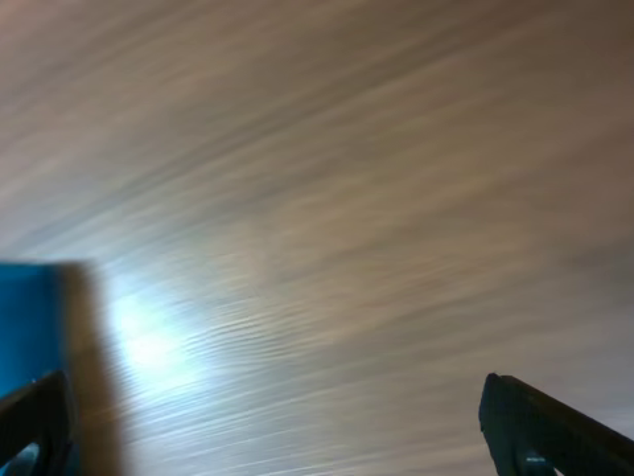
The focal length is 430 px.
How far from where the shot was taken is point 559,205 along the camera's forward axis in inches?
9.84

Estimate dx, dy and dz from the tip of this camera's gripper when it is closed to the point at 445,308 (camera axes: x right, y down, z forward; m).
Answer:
(0.083, 0.007, 0.166)

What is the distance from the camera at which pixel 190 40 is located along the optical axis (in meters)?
0.31

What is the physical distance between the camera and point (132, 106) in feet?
1.06

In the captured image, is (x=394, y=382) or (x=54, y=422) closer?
(x=54, y=422)

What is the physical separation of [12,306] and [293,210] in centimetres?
22.4

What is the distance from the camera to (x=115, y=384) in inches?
12.25

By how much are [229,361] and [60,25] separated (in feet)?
1.03

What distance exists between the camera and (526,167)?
10.05 inches

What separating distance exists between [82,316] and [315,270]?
0.19 meters

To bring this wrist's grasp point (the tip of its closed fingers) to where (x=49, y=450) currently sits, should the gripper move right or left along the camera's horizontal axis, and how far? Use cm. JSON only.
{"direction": "left", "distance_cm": 4.6}

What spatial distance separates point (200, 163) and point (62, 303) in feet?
0.53

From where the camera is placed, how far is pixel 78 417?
1.039ft

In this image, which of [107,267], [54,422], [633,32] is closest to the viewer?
[54,422]

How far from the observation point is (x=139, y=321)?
310 millimetres

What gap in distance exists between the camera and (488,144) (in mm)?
261

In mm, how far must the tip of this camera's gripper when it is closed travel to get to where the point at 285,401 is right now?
199

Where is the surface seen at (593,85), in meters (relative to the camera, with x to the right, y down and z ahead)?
(0.155, -0.086, 0.250)

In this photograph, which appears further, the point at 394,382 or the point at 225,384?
the point at 225,384

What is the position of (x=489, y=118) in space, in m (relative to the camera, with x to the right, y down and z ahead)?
(0.102, -0.071, 0.262)

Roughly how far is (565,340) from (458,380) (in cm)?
6.1

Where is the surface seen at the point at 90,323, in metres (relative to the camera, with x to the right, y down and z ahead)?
(-0.176, 0.066, 0.320)

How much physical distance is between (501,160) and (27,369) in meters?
0.35

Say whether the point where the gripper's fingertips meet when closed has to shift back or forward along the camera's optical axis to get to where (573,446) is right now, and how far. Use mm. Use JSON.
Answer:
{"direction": "back", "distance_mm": 24}

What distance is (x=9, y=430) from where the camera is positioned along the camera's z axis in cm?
6.9

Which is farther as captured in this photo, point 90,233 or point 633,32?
point 90,233

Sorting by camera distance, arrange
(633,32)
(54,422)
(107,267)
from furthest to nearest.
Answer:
1. (107,267)
2. (633,32)
3. (54,422)
